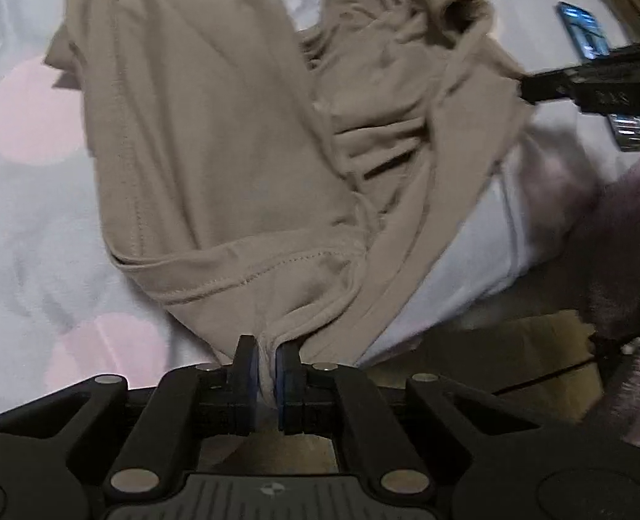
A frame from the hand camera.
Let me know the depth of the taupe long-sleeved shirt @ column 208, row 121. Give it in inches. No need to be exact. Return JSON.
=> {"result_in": 7}
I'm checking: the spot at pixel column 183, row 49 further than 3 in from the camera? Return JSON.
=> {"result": true}
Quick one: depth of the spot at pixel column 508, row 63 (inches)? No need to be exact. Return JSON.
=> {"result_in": 10}
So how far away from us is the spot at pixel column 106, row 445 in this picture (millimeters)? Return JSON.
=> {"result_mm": 74}
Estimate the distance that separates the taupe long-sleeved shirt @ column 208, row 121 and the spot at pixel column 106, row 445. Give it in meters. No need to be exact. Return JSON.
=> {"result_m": 0.14}
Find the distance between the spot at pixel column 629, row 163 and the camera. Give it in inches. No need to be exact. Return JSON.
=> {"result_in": 14}
